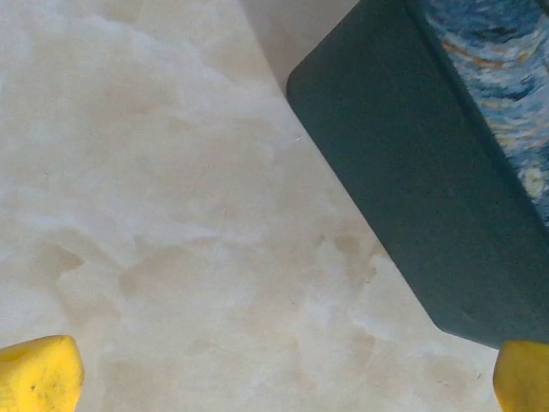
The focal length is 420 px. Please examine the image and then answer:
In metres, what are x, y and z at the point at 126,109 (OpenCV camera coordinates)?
(-0.047, -0.031, 0.134)

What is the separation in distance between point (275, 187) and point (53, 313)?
8.0 cm

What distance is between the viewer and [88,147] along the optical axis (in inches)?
5.12

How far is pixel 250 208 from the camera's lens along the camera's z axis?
145 mm

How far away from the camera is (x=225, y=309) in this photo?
0.460 ft

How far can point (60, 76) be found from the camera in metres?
0.129

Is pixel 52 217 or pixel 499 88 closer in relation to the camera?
pixel 499 88

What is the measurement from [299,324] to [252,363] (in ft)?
0.068

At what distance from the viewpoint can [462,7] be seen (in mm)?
82

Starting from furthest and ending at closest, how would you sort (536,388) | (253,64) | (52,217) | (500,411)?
1. (500,411)
2. (253,64)
3. (52,217)
4. (536,388)

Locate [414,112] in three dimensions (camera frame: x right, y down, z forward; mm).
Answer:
(33, -22, 98)

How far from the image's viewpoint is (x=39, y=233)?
0.409ft

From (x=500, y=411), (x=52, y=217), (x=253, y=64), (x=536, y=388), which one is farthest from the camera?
(x=500, y=411)

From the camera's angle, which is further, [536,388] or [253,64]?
[253,64]

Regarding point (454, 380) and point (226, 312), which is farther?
point (454, 380)

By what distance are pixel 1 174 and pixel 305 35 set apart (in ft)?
0.364

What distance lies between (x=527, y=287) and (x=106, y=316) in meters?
0.119

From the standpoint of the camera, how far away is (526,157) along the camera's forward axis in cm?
8.6

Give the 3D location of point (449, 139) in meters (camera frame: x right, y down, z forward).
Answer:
(0.040, -0.015, 0.093)

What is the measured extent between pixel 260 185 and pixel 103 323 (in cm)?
6.7

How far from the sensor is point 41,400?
0.268 feet

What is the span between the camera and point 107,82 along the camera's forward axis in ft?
0.435
